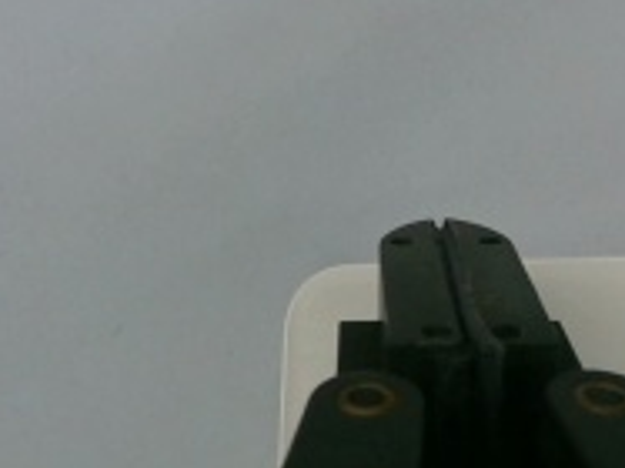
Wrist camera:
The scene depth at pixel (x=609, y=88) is 15.5 cm.
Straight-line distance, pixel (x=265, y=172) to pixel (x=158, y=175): 3.0 cm.
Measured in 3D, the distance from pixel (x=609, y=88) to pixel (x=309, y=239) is 7.6 cm.
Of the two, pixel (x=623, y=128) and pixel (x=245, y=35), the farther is pixel (x=245, y=35).
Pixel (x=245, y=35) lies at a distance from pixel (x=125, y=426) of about 10.2 cm.
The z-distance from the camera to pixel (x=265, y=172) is 18.0 cm.
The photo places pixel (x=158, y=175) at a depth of 19.0 cm.
